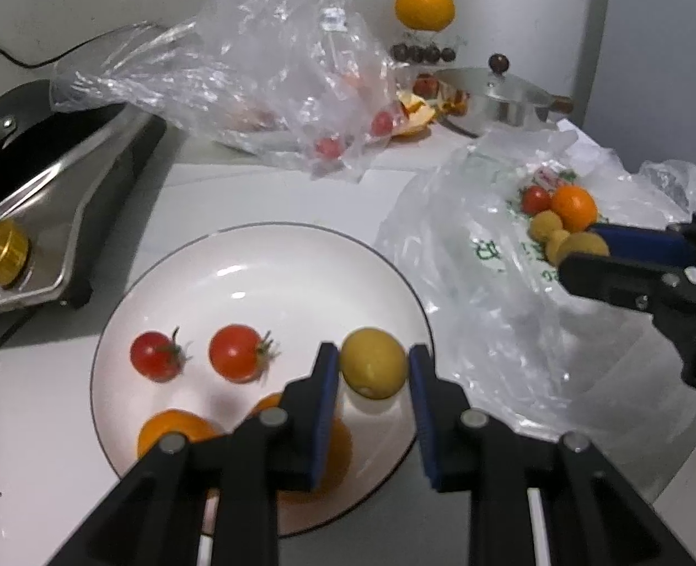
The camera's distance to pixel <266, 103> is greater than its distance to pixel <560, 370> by 124mm.
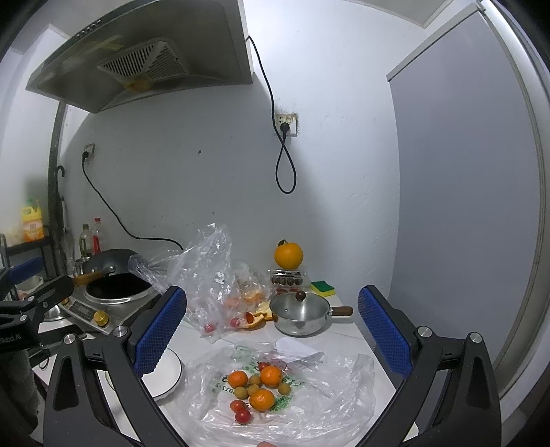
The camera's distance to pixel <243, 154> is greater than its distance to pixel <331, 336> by 267mm.
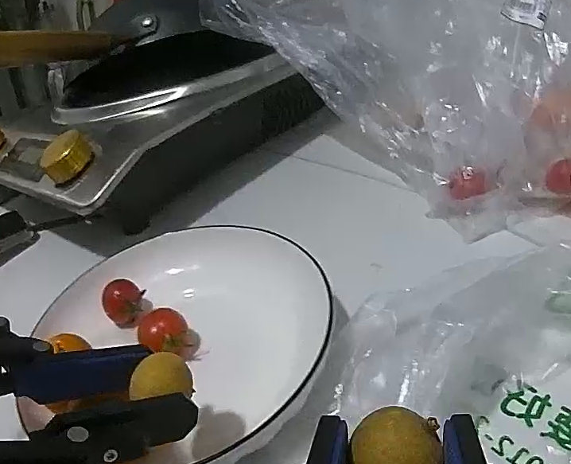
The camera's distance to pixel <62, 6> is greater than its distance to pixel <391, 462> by 850mm.
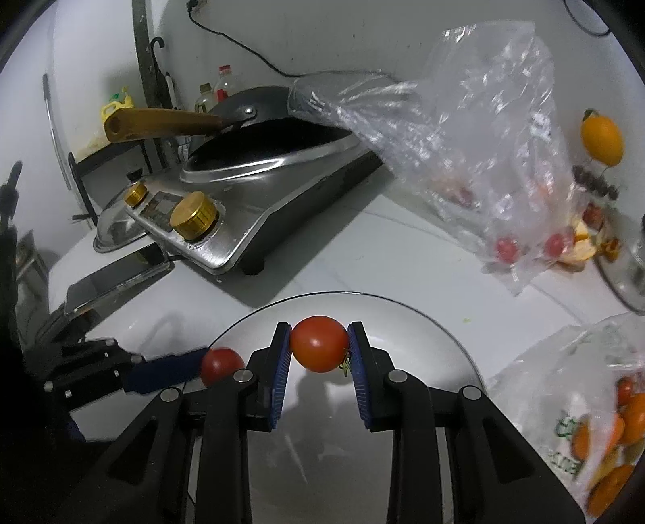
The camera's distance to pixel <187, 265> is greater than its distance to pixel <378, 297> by 110mm.
